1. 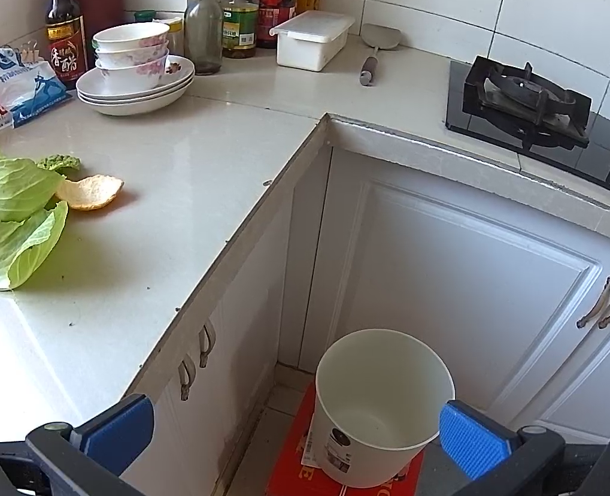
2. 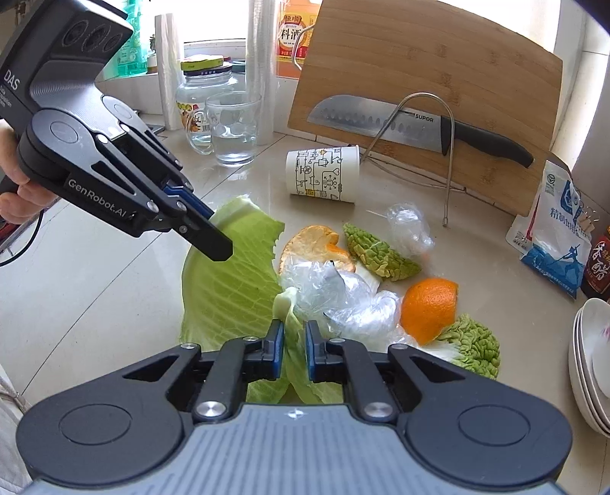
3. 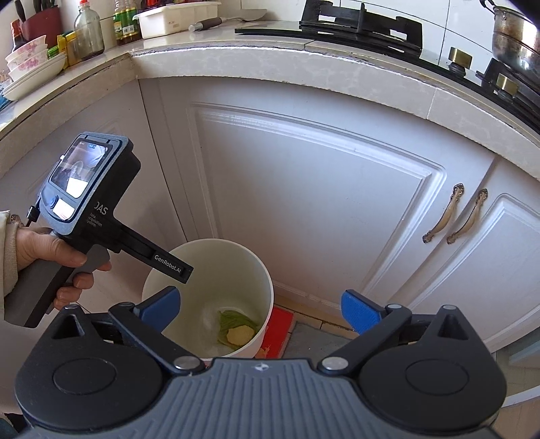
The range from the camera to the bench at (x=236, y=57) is 10.4 inches.
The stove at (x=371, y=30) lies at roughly 12.3 inches from the camera.
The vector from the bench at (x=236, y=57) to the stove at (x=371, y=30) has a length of 10.8 inches.
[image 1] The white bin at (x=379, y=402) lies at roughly 35.0 inches from the camera.
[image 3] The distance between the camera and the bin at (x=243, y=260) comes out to 19.7 inches.
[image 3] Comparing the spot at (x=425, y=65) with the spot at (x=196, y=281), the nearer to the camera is the spot at (x=425, y=65).
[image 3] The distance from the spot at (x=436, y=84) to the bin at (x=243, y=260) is 17.4 inches.
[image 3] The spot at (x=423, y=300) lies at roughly 21.3 inches from the camera.
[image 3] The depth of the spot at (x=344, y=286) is 24.6 inches.
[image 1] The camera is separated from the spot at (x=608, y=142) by 29.9 inches.
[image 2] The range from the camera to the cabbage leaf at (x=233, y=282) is 7.1 inches.
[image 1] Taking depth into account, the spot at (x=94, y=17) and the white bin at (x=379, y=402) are 37.1 inches apart.
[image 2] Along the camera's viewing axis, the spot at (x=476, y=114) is 10.4 inches out.
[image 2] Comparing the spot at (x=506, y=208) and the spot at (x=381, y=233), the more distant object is the spot at (x=506, y=208).
